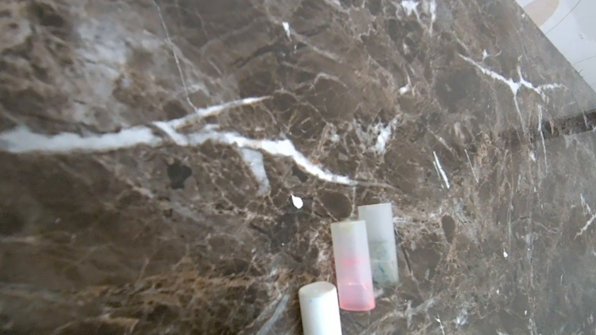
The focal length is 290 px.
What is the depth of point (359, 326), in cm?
13.7
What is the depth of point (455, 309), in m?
0.18
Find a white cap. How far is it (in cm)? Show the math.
Location: (319, 294)
Endpoints: (303, 332), (340, 328)
Size in pixels = √((340 − 303)² + (332 − 328)²) = 37 px
Real size ≈ 1.5 cm
Distance = focal length × real size / size in pixels = 290 × 1.5 / 37 = 11.8 cm
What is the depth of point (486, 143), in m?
0.23
